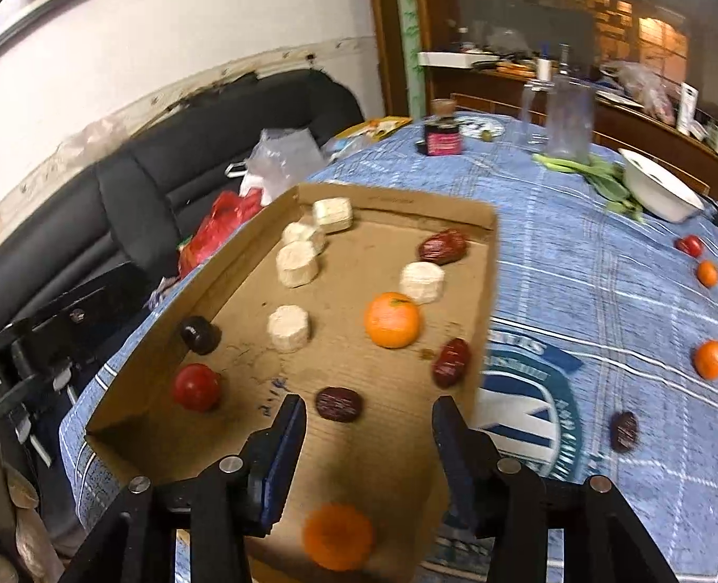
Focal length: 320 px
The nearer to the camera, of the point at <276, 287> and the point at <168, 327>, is the point at <168, 327>.
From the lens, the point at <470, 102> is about 100.5 cm away.
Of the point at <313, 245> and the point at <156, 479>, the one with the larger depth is the point at <313, 245>.
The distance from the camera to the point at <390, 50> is 115.7 cm.
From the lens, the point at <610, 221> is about 27.6 cm away.
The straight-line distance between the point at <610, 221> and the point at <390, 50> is 135.3 cm.
